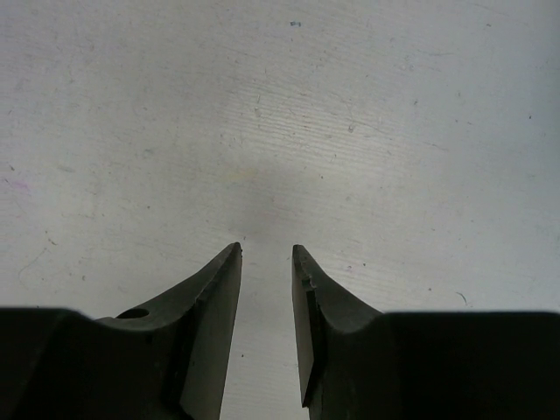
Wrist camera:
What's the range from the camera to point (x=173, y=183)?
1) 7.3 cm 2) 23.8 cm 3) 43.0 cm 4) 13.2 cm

2

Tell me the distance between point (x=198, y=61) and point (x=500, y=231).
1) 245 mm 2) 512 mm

1

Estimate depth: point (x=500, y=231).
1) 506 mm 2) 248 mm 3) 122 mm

2

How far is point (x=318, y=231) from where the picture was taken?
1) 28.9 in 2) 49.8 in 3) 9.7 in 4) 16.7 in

3

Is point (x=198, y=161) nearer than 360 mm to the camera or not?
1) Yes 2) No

1

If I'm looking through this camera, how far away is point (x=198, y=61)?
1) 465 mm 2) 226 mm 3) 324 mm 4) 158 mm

2

